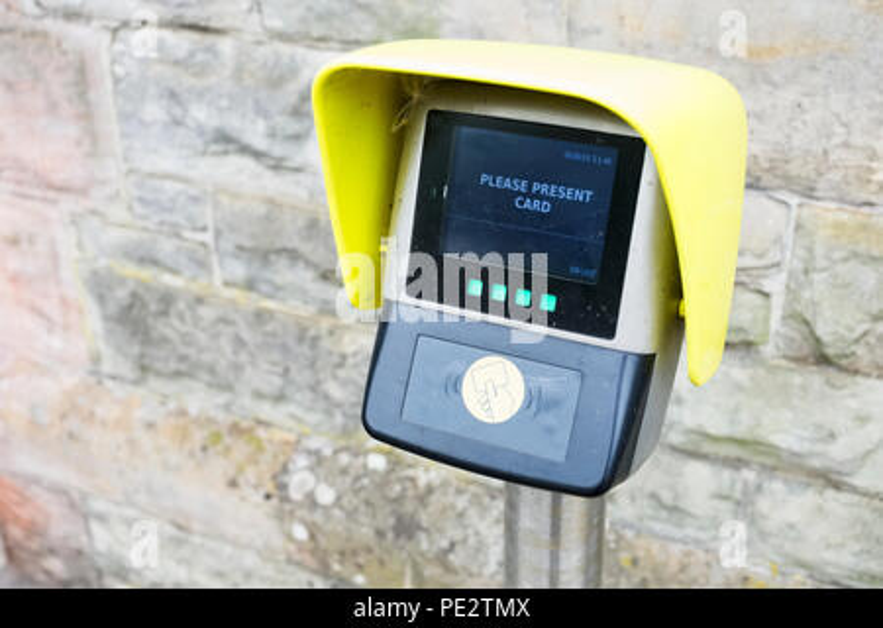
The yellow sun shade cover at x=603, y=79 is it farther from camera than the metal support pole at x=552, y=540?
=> no
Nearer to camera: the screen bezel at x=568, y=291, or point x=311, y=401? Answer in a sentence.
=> In the comparison between the screen bezel at x=568, y=291 and point x=311, y=401, the closer to the camera is the screen bezel at x=568, y=291.
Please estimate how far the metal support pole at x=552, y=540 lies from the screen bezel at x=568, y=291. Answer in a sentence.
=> The metal support pole at x=552, y=540 and the screen bezel at x=568, y=291 sit about 18.5 cm from each other.
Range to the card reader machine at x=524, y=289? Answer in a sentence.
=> The card reader machine at x=524, y=289 has a depth from the camera of 86.1 cm.
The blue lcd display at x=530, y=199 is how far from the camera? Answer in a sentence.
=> The distance from the camera to the blue lcd display at x=530, y=199 is 85.6 cm.
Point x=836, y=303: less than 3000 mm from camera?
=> yes
